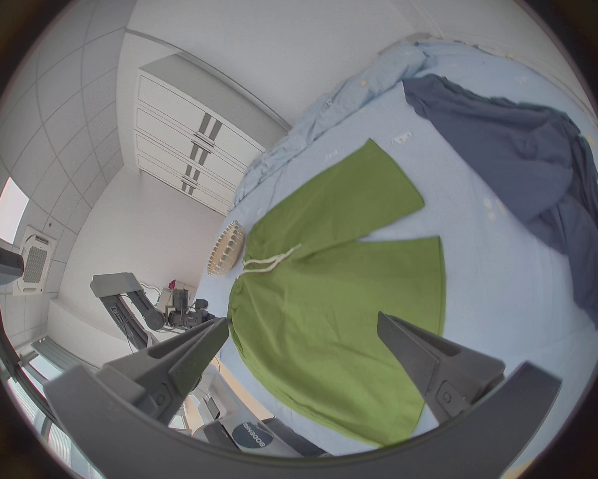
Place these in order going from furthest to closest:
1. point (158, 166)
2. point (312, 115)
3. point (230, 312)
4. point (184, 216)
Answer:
point (184, 216) > point (158, 166) > point (312, 115) > point (230, 312)

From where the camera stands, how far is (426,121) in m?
0.239

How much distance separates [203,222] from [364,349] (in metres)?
3.541

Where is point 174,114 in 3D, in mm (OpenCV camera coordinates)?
(-1139, -1150, 1015)

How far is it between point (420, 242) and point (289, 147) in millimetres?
757

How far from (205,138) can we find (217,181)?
0.605 meters

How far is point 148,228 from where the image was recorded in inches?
95.53

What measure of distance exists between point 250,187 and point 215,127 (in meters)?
0.761

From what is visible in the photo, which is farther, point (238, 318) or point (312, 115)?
point (312, 115)

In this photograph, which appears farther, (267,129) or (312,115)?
(267,129)

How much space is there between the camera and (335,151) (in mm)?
456

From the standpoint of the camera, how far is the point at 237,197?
1234 mm

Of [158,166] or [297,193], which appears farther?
[158,166]

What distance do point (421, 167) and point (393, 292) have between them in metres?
0.216

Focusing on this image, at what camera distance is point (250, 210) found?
861mm

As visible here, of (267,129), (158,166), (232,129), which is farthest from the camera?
(158,166)

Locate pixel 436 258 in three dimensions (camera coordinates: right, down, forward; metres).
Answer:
(0.167, 0.022, 0.156)

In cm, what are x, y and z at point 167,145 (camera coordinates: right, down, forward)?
(-145.8, -105.1, 133.2)

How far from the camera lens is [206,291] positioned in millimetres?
852

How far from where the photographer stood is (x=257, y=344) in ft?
0.957

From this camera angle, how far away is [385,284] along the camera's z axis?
7.52 inches

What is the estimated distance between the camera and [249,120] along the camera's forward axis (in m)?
1.265

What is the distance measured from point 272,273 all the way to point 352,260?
201 mm
